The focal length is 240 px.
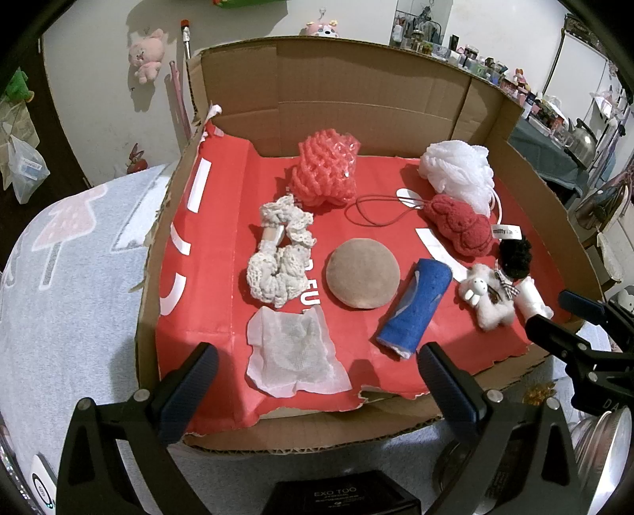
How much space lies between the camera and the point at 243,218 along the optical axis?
0.179 meters

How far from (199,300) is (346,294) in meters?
0.094

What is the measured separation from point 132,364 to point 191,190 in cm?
13.6

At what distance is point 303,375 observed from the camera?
4.99 inches

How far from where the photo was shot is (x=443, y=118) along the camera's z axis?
0.218m

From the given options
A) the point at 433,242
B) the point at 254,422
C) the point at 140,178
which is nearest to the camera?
the point at 254,422

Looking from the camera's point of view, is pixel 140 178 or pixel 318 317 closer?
pixel 318 317

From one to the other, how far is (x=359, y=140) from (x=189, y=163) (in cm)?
18.7

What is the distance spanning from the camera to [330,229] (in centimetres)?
19.8

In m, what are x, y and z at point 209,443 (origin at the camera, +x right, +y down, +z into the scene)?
(-0.053, 0.081, 0.088)

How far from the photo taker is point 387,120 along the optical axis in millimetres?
223

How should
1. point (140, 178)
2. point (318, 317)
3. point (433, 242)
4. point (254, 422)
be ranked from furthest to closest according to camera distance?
point (140, 178), point (433, 242), point (318, 317), point (254, 422)

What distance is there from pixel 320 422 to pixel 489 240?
0.196 m

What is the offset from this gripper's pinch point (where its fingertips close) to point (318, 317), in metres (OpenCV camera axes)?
(0.001, -0.009, 0.017)

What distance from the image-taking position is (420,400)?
11.7 cm

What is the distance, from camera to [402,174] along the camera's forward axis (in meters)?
0.250

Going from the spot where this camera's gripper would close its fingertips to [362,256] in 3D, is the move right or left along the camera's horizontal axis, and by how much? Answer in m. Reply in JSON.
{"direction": "right", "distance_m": 0.032}

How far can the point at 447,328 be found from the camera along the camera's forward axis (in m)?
0.160

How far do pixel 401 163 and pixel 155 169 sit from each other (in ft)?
1.015

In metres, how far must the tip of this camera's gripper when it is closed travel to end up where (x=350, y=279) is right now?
0.051

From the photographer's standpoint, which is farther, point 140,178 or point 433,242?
point 140,178

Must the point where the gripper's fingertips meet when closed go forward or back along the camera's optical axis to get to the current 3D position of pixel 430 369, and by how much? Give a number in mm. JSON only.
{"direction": "back", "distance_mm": 39}

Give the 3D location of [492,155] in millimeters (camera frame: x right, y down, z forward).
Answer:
(241, -164, 241)

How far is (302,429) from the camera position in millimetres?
106

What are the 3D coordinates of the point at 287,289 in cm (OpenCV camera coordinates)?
(-1.8, 0.8, 14.0)

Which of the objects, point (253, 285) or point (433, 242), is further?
point (433, 242)

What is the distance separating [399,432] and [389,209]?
0.186 m
